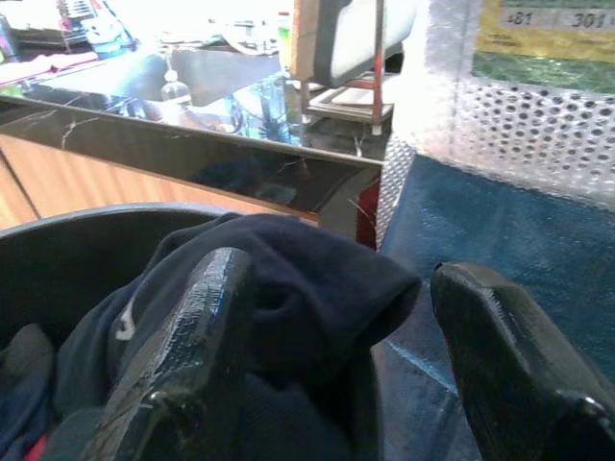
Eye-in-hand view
Input: Need the closer of the spot at (234,81) and the dark clothes seen at (288,288) to the camera.
Output: The dark clothes seen at (288,288).
Input: Tell me the distance from the camera to the spot at (447,289).
Output: 3.7 inches.
Input: How far into the scene is the spot at (374,117), counting from the camera?
Output: 19.5 inches.
Input: Which is the more distant of the spot at (441,199) and the spot at (509,309)?
Output: The spot at (441,199).
Input: From the camera, how far is the spot at (65,326)?
Output: 10.2 inches.
